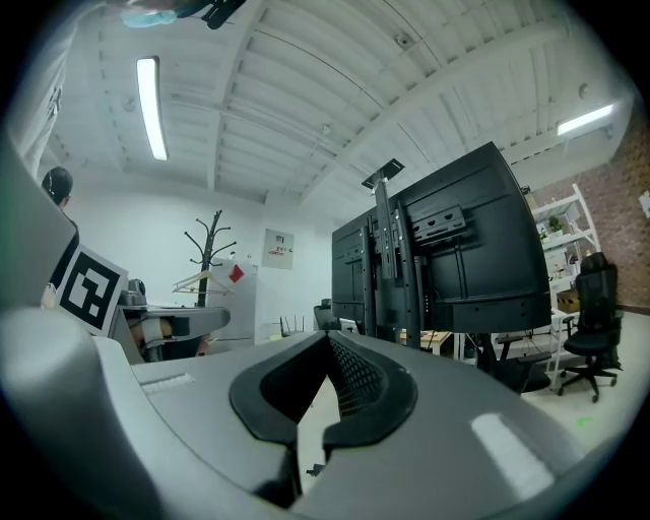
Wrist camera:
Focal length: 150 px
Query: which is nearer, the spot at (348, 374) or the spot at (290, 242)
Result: The spot at (348, 374).
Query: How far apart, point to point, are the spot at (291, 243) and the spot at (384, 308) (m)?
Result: Approximately 1.98m.
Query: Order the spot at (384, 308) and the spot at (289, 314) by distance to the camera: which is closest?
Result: The spot at (384, 308).
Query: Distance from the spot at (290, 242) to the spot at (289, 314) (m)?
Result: Approximately 1.11m.
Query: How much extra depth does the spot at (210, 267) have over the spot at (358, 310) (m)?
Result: Approximately 0.48m.
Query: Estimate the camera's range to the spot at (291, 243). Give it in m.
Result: Approximately 2.41m.
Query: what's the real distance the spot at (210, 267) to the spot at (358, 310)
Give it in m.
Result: Approximately 1.45m.
